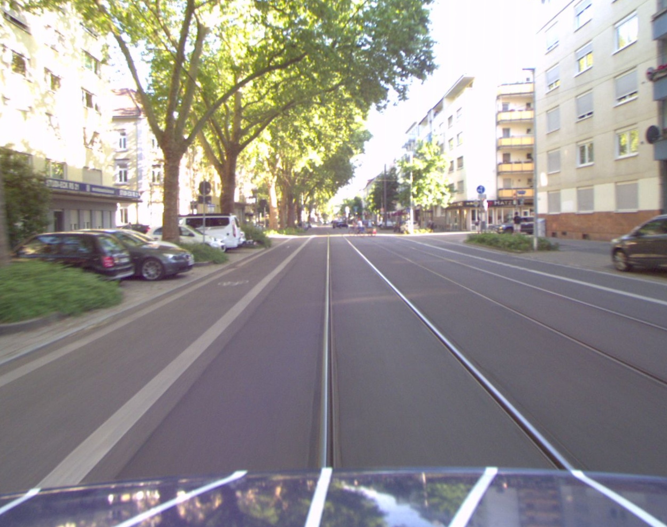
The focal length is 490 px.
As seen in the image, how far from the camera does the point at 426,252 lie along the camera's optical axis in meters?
24.2

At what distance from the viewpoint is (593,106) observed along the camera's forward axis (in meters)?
27.5

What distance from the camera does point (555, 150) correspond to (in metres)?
32.1

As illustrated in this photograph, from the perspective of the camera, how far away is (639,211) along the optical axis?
2375 centimetres

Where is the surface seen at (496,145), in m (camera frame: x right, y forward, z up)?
(17.65, 52.42, 12.98)

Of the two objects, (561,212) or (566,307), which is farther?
(561,212)

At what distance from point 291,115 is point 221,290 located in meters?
24.5

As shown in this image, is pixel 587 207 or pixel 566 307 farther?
pixel 587 207

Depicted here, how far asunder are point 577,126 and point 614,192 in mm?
5663

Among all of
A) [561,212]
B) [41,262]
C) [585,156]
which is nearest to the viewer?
[41,262]

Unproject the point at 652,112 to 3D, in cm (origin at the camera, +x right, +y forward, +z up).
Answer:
(1480, 2234, 708)

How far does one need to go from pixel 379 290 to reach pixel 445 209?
52201 mm

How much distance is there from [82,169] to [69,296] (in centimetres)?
2827

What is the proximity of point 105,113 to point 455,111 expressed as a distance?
3837 cm

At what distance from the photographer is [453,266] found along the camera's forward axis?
17253mm

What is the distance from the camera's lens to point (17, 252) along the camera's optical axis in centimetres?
1146

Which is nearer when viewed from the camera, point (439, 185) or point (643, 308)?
point (643, 308)

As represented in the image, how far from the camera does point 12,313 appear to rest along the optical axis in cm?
765

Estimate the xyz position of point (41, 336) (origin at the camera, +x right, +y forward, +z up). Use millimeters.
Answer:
(-4539, 7622, -1112)

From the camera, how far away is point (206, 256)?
61.7ft

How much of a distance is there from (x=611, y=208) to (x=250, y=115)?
23.2 metres

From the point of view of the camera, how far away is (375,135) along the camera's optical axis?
68050 millimetres

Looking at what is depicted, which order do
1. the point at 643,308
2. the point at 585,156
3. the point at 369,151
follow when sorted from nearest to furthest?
the point at 643,308 < the point at 585,156 < the point at 369,151
